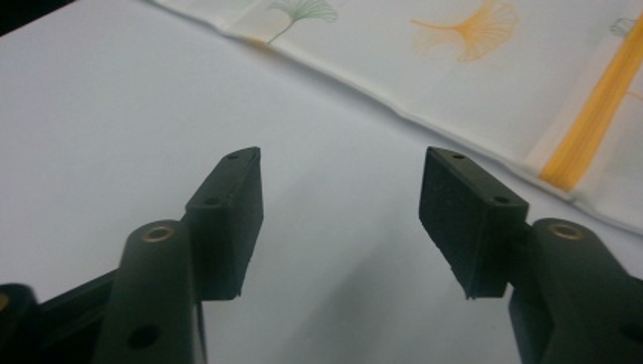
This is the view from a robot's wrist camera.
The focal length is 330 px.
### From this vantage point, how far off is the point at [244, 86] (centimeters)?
~22 centimeters

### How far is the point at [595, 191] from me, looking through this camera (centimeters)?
~14 centimeters

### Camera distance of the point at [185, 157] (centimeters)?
~19 centimeters

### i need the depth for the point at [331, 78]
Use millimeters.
~215 millimeters

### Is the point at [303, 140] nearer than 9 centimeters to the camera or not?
No

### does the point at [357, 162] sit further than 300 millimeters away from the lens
No

